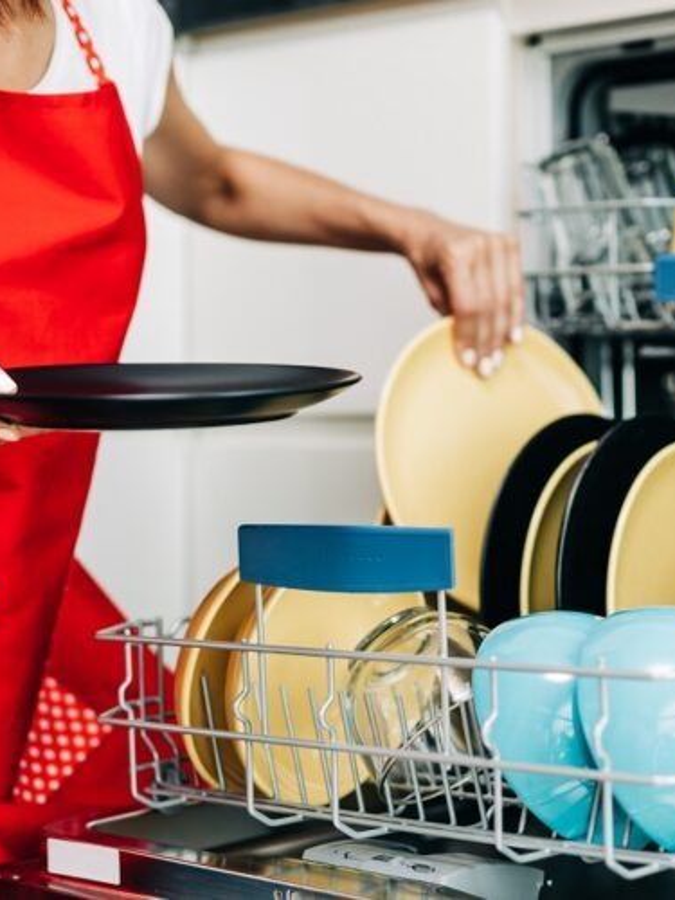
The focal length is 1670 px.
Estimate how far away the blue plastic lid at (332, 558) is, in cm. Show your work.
Endpoints: (237, 557), (453, 562)
Real size ≈ 12.3 cm
Size in pixels = √((453 - 237)² + (562 - 557)²) = 216 px
Distance = focal length × real size / size in pixels = 1670 × 12.3 / 216 = 95.1 cm
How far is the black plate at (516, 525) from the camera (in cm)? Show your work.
Endpoints: (583, 414), (481, 622)
Real size ≈ 17.3 cm
Size in pixels = √((583 - 481)² + (622 - 414)²) = 232 px
Distance = focal length × real size / size in pixels = 1670 × 17.3 / 232 = 124.5 cm
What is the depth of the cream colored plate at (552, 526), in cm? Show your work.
Endpoints: (576, 449), (534, 613)
Real size ≈ 12.4 cm
Size in pixels = √((576 - 534)² + (613 - 449)²) = 169 px
Distance = focal length × real size / size in pixels = 1670 × 12.4 / 169 = 122.5 cm
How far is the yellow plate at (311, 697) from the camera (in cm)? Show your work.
Endpoints: (315, 591), (315, 807)
Real size ≈ 14.9 cm
Size in pixels = 807 - 591 = 216 px
Distance = focal length × real size / size in pixels = 1670 × 14.9 / 216 = 115.2 cm
